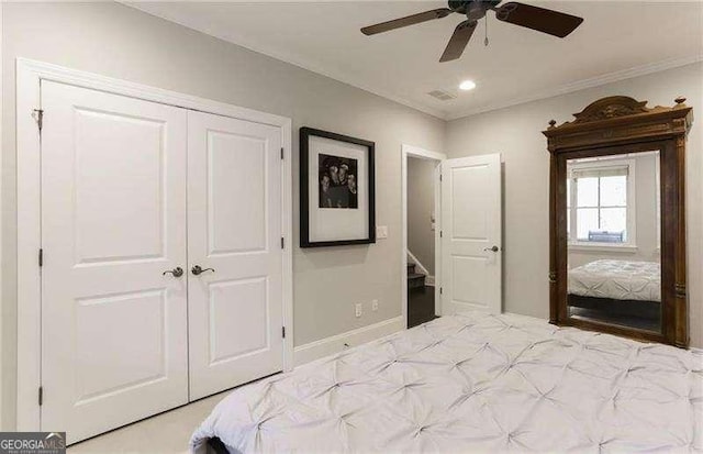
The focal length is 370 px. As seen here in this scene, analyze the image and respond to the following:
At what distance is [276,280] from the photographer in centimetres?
306

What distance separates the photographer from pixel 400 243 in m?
4.23

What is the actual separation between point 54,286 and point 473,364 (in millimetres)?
2246

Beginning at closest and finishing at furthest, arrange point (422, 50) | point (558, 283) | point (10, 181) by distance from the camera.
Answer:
point (10, 181), point (422, 50), point (558, 283)

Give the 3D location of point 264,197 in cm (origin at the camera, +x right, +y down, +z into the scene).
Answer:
(-70, -24, 298)

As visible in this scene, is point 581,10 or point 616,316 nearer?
point 581,10

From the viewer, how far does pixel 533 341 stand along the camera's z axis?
1.90 m

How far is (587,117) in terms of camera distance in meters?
3.51

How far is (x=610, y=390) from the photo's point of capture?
1.36 metres

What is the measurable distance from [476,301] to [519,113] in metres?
2.21

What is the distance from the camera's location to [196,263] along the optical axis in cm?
262

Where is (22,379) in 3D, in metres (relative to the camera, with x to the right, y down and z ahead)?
(-1.75, 0.81, 1.98)

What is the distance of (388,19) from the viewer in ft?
8.49

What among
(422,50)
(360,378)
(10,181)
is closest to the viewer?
(360,378)

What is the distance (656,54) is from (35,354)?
489cm

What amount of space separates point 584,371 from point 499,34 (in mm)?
2393

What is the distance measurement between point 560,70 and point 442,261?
2.41 meters

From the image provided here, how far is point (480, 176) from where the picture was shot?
4324 mm

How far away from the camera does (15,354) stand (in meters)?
1.97

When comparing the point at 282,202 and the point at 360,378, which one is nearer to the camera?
the point at 360,378

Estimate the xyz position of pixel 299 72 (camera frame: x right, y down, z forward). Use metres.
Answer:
(-0.45, -1.34, 3.23)

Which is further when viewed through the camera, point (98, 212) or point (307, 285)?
point (307, 285)

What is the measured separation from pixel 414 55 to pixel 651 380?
2.73 m
